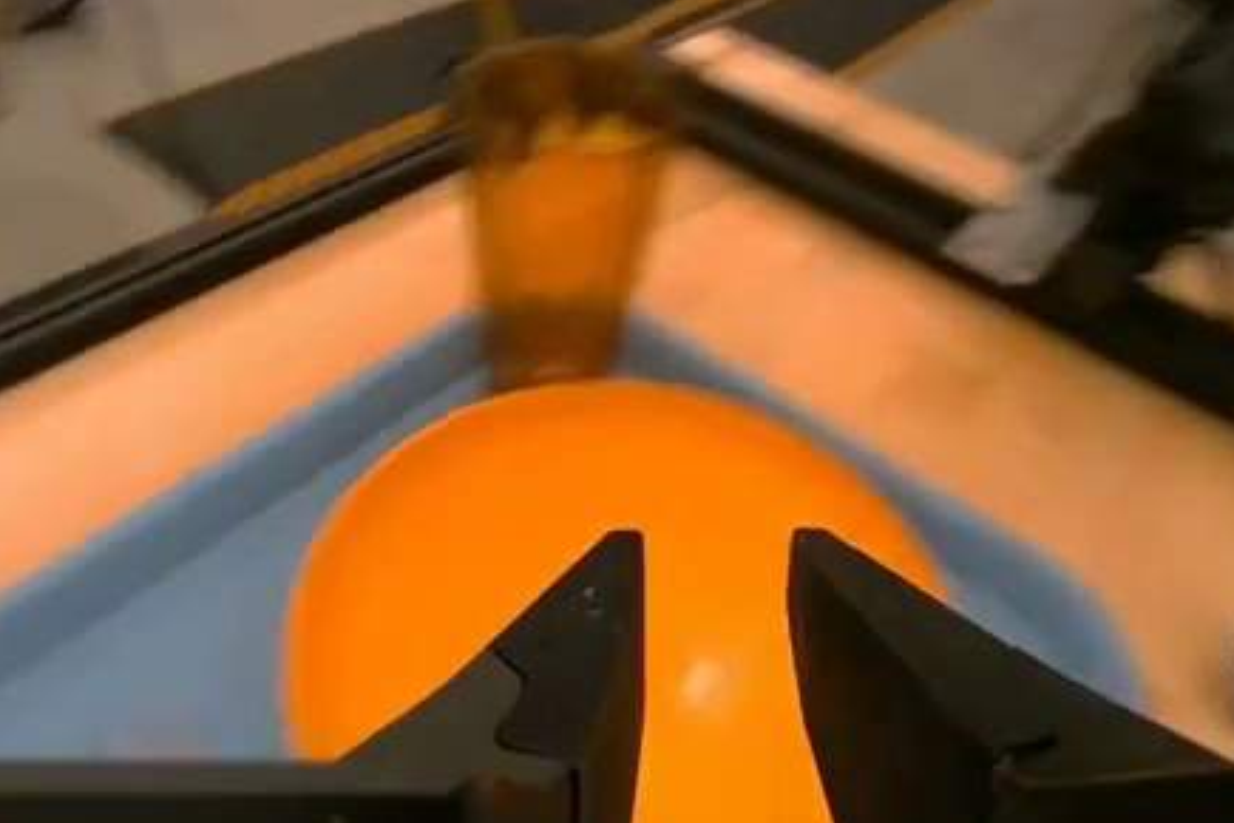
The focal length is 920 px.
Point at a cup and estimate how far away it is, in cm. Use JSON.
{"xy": [563, 109], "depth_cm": 38.0}
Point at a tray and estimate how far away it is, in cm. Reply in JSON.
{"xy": [109, 662], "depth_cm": 35.1}
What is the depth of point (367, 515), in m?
0.38
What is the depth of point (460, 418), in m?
0.41
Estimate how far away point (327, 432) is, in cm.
41.8
